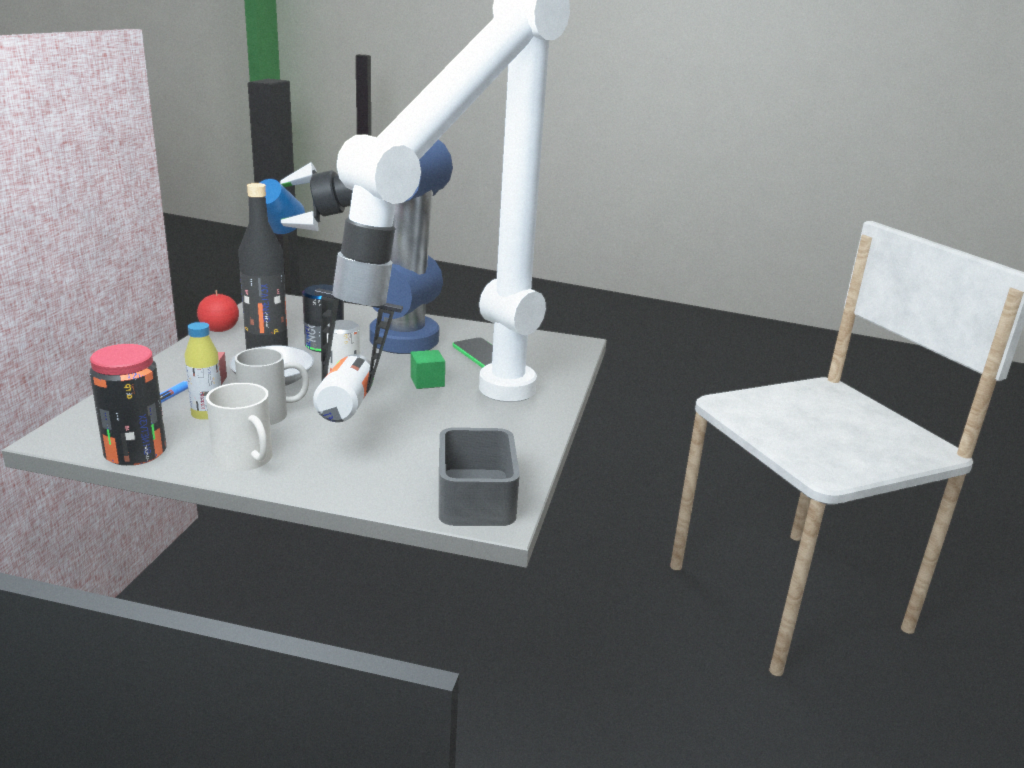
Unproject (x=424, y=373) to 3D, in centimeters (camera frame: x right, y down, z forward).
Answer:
(-14.9, -1.8, 145.8)

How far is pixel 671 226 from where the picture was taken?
383.2cm

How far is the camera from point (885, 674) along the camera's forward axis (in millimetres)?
1825

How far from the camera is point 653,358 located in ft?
10.929

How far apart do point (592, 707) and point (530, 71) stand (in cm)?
119.1

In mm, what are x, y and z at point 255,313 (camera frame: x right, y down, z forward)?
(-458, -126, 1525)

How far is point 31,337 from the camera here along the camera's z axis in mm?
1540

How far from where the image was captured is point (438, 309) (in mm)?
3686

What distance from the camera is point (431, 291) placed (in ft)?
5.270

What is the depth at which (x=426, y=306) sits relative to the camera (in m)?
3.711

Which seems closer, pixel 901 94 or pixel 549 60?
pixel 901 94

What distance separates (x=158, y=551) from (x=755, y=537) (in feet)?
4.938

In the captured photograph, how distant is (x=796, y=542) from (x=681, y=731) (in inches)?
30.59

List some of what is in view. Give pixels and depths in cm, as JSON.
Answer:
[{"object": "jar", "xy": [128, 404], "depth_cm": 114.9}, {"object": "bottle", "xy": [262, 277], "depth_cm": 149.8}]

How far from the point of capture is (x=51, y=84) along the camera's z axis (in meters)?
1.497

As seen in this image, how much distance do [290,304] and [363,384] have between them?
679 mm

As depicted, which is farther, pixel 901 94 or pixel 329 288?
pixel 901 94

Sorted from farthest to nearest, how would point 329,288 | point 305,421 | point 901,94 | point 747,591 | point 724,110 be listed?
1. point 724,110
2. point 901,94
3. point 747,591
4. point 329,288
5. point 305,421
